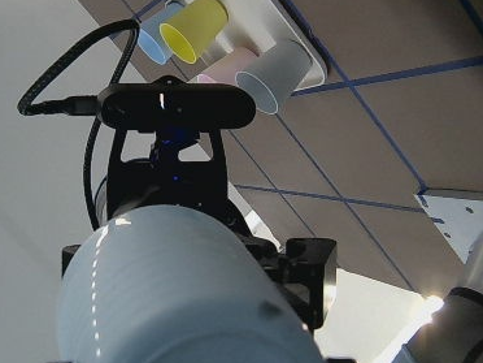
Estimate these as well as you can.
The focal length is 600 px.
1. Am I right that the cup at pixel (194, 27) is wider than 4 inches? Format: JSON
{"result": false}
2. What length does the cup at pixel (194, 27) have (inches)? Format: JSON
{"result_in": 3.8}
